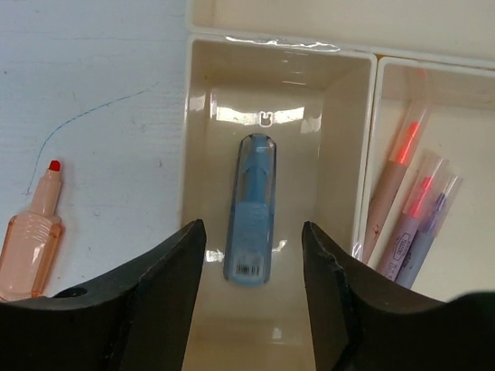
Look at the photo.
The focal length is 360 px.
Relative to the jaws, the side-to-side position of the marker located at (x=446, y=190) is 115 millimeters to the right.
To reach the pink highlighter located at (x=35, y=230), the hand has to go left.
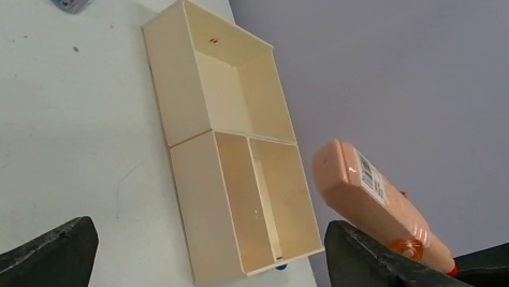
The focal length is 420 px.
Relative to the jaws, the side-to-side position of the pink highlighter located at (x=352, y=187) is 43 millimeters to the right.
